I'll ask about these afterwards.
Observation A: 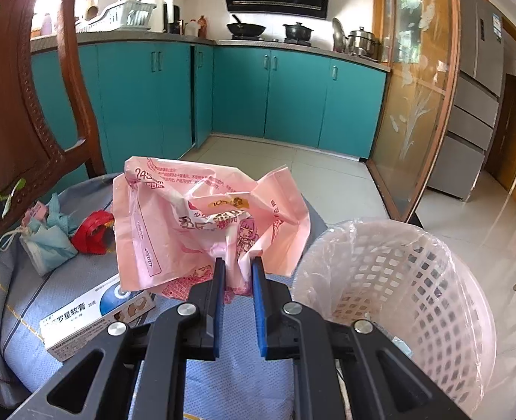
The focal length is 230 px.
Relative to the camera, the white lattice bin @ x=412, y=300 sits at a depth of 11 inches.
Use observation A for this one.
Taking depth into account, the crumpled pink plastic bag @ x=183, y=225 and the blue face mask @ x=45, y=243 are 10 inches apart.
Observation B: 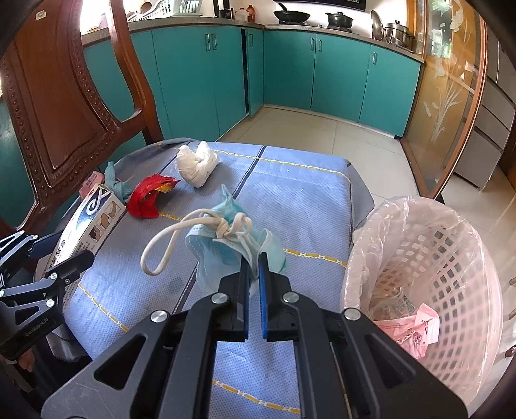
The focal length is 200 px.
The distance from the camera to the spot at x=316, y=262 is 8 inches.
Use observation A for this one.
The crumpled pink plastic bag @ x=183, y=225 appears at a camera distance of 5 inches.
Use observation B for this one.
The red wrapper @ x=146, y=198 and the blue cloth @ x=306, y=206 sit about 8 inches from each other.
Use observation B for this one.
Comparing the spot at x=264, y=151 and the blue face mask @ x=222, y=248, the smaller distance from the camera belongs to the blue face mask @ x=222, y=248.
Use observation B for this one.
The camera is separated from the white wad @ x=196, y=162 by 10 inches.
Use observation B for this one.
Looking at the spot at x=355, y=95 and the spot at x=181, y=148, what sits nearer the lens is the spot at x=181, y=148.
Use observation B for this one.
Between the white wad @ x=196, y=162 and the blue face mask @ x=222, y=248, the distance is 7 inches.
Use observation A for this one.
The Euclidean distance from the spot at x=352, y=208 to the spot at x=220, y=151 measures 37 inches.
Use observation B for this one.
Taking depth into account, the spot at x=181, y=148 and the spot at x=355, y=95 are 61 inches apart.
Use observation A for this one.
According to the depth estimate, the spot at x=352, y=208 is 47 inches from the camera.
